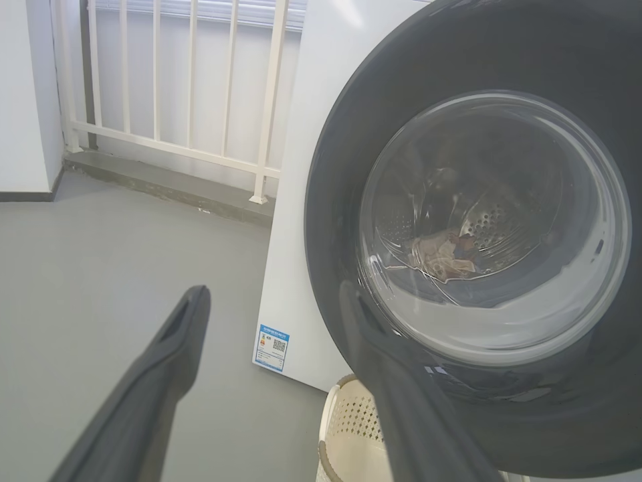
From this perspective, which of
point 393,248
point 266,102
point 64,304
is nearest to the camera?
point 393,248

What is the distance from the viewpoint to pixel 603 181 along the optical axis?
43.6cm

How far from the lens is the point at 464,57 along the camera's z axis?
15.42 inches

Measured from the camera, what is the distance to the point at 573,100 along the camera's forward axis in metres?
0.396

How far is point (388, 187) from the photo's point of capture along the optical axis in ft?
1.683

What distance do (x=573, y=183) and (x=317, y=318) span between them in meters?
0.435

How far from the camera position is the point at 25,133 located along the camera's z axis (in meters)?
1.110

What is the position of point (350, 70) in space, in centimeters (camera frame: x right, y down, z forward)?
(4.0, -23.0, 43.9)

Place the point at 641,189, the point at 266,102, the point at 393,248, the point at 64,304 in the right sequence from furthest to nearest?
the point at 266,102
the point at 64,304
the point at 393,248
the point at 641,189

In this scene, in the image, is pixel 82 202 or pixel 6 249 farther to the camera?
pixel 82 202

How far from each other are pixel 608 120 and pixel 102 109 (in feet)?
5.660

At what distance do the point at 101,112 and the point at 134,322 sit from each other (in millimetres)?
1164

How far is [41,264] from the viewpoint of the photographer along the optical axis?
874 millimetres

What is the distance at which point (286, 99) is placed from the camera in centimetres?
118.0

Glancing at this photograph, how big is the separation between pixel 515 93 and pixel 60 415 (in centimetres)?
85.2

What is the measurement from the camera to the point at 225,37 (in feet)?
3.711

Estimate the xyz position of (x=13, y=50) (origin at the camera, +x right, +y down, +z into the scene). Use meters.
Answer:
(-1.102, -0.689, 0.990)

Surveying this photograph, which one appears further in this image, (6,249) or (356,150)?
(6,249)

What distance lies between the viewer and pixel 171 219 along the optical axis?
1303 mm

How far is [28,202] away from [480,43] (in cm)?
163.7

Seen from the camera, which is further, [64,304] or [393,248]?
[64,304]

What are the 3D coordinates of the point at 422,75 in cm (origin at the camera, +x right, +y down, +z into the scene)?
(12.5, -20.5, 41.0)

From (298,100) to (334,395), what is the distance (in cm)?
45.9
